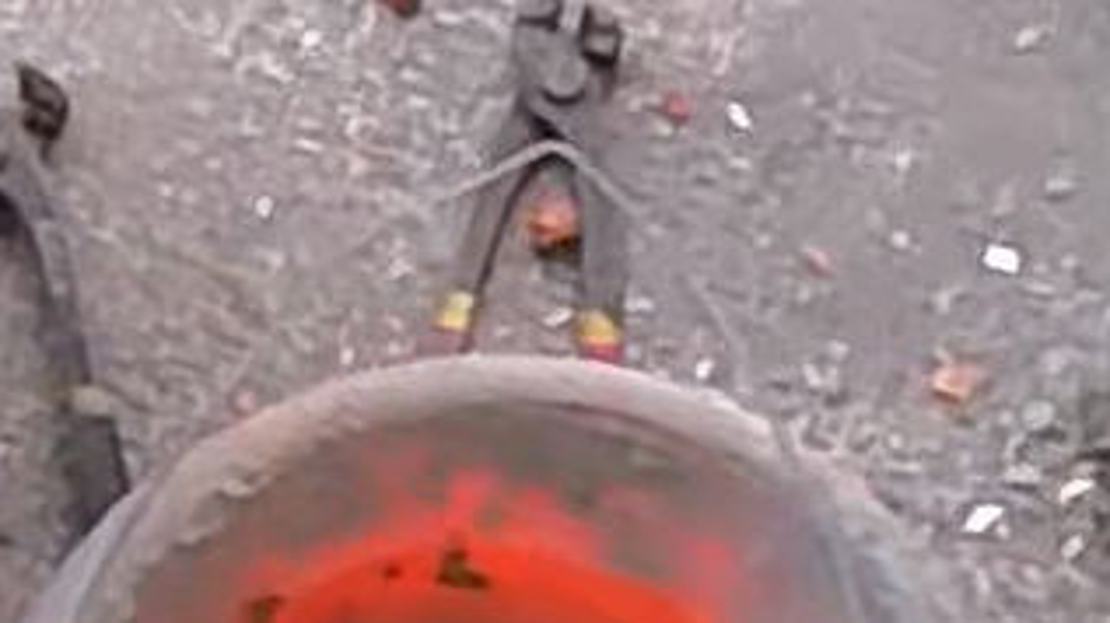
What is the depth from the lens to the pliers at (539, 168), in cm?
71.4
